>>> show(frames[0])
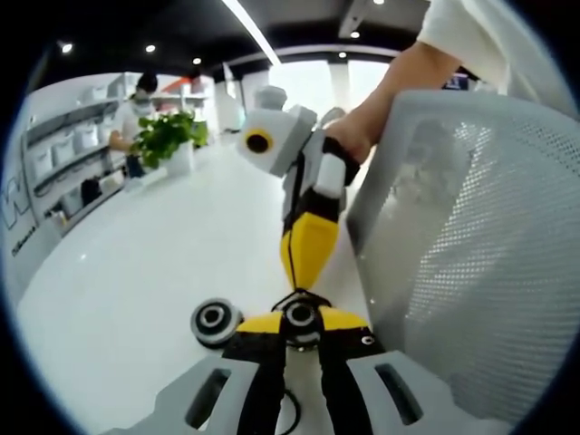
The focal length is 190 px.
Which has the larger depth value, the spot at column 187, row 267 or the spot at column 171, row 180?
spot at column 171, row 180
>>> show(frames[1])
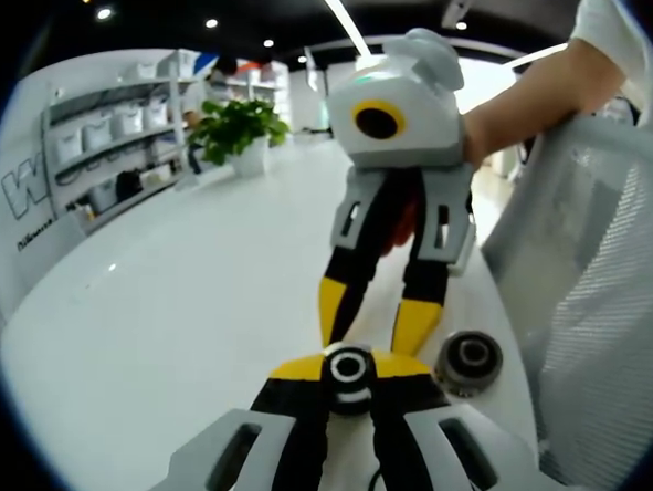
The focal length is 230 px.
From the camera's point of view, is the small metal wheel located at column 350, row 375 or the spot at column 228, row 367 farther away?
spot at column 228, row 367
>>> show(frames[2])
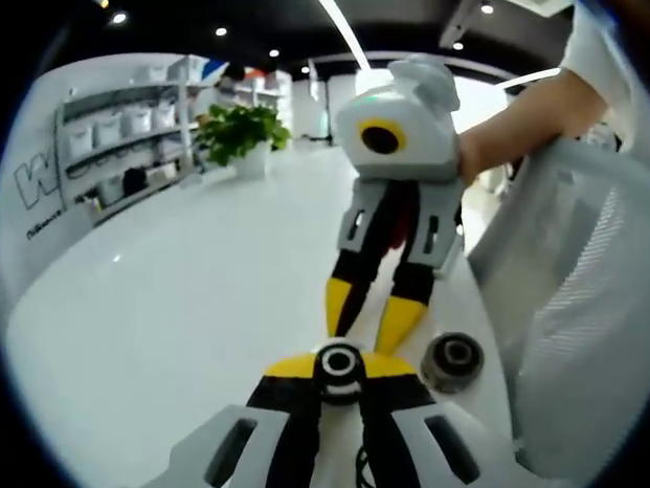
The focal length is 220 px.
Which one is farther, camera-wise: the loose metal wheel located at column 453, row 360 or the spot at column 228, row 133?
spot at column 228, row 133
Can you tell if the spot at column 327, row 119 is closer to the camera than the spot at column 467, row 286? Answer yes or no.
No
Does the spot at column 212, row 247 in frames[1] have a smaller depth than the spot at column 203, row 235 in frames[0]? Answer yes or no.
No
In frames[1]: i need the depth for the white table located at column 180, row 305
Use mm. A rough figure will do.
204
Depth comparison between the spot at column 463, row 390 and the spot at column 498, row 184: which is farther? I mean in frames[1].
spot at column 498, row 184
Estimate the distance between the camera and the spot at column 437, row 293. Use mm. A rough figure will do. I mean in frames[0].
121
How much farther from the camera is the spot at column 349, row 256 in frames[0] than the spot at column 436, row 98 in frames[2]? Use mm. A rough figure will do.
97
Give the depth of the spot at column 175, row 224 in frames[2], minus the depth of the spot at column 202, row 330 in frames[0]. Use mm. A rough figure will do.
300
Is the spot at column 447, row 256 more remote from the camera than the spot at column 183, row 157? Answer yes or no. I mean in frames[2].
No
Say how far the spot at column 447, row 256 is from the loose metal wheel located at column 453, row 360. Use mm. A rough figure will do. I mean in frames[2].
66
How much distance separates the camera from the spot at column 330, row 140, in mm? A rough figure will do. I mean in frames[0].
157
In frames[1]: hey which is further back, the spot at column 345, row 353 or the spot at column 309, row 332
spot at column 309, row 332
